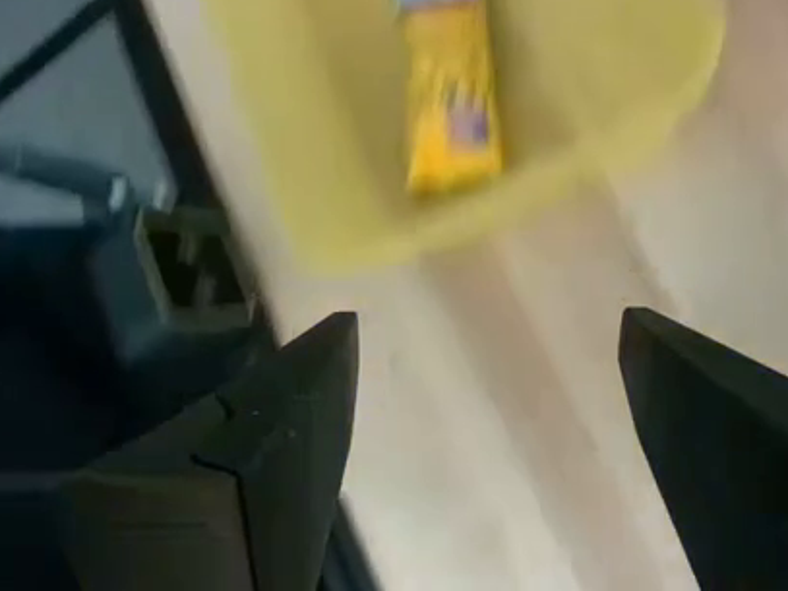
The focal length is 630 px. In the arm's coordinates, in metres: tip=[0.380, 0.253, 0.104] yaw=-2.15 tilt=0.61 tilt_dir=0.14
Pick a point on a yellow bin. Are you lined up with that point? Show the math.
Yellow bin: pixel (605, 2)
Spot straight below the gripper: (618, 325)
Offset right in the image ≈ -0.002 m
Offset up in the image ≈ 0.109 m
Image right, in the arm's axes = (cos(yaw), sin(yaw)) = (cos(-2.15), sin(-2.15)) = (-0.547, -0.837)
Image up, in the arm's axes = (-sin(yaw), cos(yaw)) = (0.837, -0.547)
Move = offset right × image right + offset up × image up = -0.002 × (-0.547, -0.837) + 0.109 × (0.837, -0.547) = (0.092, -0.058) m
Target = tip + move = (0.380, 0.253) + (0.092, -0.058) = (0.472, 0.195) m
Length of the move = √(0.092² + (-0.058)²) = 0.109 m
Lined up (within 0.02 m)? 0.109 ≥ 0.02, so no
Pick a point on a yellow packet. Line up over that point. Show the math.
Yellow packet: pixel (454, 119)
Spot straight below the gripper: (618, 325)
Offset right in the image ≈ -0.053 m
Offset up in the image ≈ 0.072 m
Image right, in the arm's axes = (cos(yaw), sin(yaw)) = (cos(-2.15), sin(-2.15)) = (-0.547, -0.837)
Image up, in the arm's axes = (-sin(yaw), cos(yaw)) = (0.837, -0.547)
Move = offset right × image right + offset up × image up = -0.053 × (-0.547, -0.837) + 0.072 × (0.837, -0.547) = (0.089, 0.005) m
Target = tip + move = (0.380, 0.253) + (0.089, 0.005) = (0.469, 0.258) m
Length of the move = √(0.089² + 0.005²) = 0.089 m
Lined up already (within 0.02 m)? 0.089 ≥ 0.02, so no
